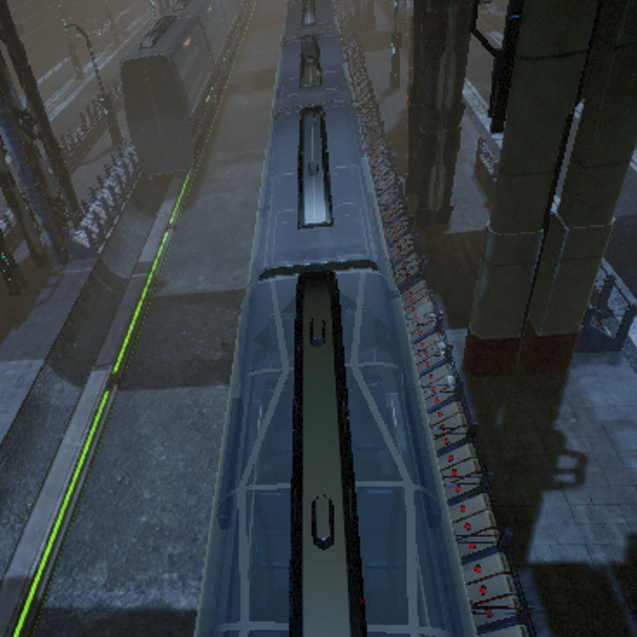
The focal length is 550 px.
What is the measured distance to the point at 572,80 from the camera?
399 inches

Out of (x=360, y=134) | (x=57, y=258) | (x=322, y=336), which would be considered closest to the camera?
(x=322, y=336)

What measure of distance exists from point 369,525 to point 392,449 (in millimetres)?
1149

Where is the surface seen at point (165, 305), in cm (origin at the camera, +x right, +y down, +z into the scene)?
(-551, -41, 1936)

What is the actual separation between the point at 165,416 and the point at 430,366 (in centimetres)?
707

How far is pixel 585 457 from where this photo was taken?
1166cm

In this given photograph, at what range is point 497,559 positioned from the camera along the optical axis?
9.07m

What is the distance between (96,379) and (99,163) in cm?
1750

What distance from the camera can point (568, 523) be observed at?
10.4m

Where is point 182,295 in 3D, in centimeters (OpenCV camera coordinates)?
(-498, -78, 1983)

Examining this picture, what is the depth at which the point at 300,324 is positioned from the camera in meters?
7.24

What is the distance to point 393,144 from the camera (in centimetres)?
2635

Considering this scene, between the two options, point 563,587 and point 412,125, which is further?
point 412,125

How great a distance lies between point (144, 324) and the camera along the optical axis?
18.5 meters

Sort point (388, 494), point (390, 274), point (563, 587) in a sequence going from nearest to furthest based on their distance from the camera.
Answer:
point (388, 494) → point (563, 587) → point (390, 274)

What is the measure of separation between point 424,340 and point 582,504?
5.02m

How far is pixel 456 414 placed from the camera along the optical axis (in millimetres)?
11806

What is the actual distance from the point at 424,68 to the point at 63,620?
17485 millimetres

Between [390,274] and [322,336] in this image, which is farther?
[390,274]

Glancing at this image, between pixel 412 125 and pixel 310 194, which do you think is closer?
pixel 310 194

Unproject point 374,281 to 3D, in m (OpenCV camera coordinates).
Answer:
(0.83, -0.53, 9.48)

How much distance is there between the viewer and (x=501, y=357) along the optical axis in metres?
13.3

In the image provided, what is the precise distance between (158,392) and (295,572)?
475 inches
